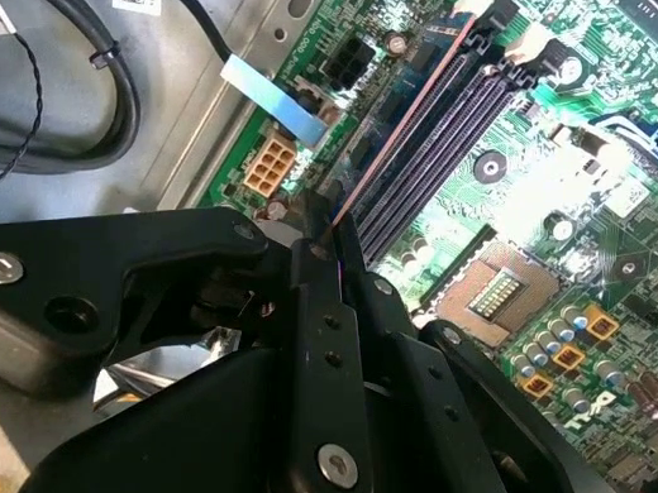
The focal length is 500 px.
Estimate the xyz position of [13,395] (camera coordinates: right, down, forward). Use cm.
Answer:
(-4.1, 2.0, 6.3)

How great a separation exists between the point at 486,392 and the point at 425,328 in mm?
22

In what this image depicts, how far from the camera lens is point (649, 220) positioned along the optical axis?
19.6cm

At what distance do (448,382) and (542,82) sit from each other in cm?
12.1

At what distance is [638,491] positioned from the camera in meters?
0.241

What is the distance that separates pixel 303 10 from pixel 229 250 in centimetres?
9.7

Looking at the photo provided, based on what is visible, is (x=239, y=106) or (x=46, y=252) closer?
(x=46, y=252)

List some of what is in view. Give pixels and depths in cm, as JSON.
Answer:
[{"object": "ram", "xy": [397, 127], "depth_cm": 15.8}]

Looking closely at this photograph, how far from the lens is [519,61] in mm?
150

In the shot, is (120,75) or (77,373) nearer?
(77,373)

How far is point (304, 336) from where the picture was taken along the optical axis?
0.281 feet

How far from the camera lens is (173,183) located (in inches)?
7.31

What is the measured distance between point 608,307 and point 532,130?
8.8cm

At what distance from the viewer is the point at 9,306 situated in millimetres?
62

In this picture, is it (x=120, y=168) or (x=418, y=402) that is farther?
(x=120, y=168)

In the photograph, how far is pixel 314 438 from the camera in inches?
2.58

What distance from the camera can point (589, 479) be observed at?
89mm

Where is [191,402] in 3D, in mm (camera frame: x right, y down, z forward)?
(-20, 22, 71)
